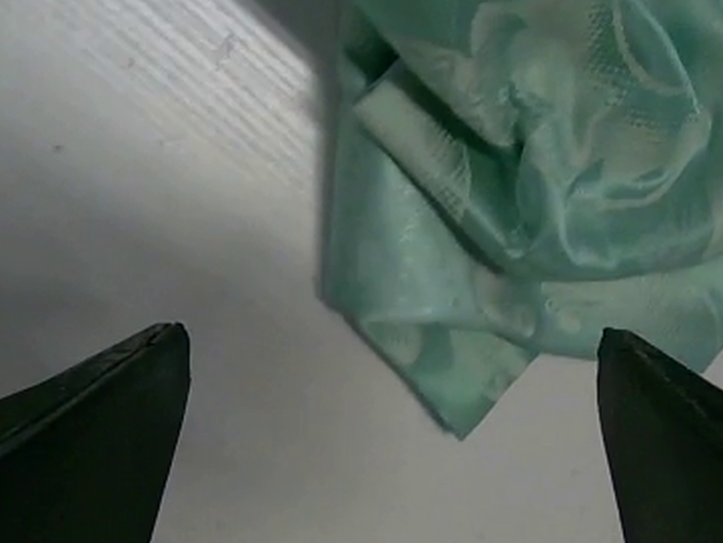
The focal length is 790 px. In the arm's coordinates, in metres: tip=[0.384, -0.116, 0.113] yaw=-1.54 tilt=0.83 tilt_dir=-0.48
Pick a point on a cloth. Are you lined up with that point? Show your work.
Cloth: at (674, 18)
Going straight down, the gripper lands at: (254, 264)
Offset right in the image ≈ 0.120 m
Offset up in the image ≈ 0.071 m
Image right, in the arm's axes = (cos(yaw), sin(yaw)) = (cos(-1.54), sin(-1.54)) = (0.031, -1.000)
Image up, in the arm's axes = (-sin(yaw), cos(yaw)) = (1.000, 0.031)
Move = offset right × image right + offset up × image up = 0.120 × (0.031, -1.000) + 0.071 × (1.000, 0.031) = (0.075, -0.118) m
Goal = tip + move = (0.384, -0.116) + (0.075, -0.118) = (0.459, -0.234) m
Length of the move = √(0.075² + (-0.118)²) = 0.140 m
Lined up (within 0.02 m)? 0.140 ≥ 0.02, so no
